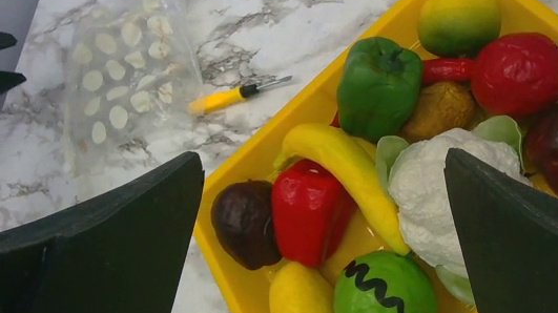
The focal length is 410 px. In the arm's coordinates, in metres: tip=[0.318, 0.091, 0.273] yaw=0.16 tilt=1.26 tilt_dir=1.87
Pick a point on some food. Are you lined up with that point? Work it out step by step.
Food: at (376, 87)
Where the gripper would land if it went straight down: (422, 208)
Error right in the picture: about -0.028 m
Error up in the picture: about 0.095 m
Picture right, in the arm's axes = (cos(yaw), sin(yaw)) = (cos(0.16), sin(0.16)) = (0.987, 0.159)
Picture up, in the arm's axes = (-sin(yaw), cos(yaw)) = (-0.159, 0.987)
Move = error right * picture right + error up * picture up = -0.028 * (0.987, 0.159) + 0.095 * (-0.159, 0.987) = (-0.043, 0.089) m
Target = tip + move = (0.318, 0.091) + (-0.043, 0.089) = (0.275, 0.180) m
Length of the move = sqrt((-0.043)^2 + 0.089^2) = 0.099 m
Lined up (within 0.02 m)? 0.099 >= 0.02, so no
